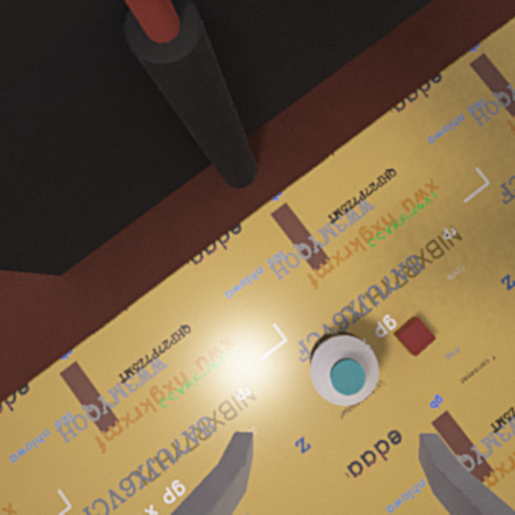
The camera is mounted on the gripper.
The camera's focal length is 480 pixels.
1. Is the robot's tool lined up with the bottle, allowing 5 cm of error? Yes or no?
no
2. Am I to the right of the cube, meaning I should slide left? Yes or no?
no
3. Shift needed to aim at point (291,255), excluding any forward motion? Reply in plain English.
Needs 2.7 cm left and 0.5 cm up to point at point (291,255).
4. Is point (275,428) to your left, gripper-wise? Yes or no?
yes
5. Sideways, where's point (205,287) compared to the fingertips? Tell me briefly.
12.5 cm left or so.
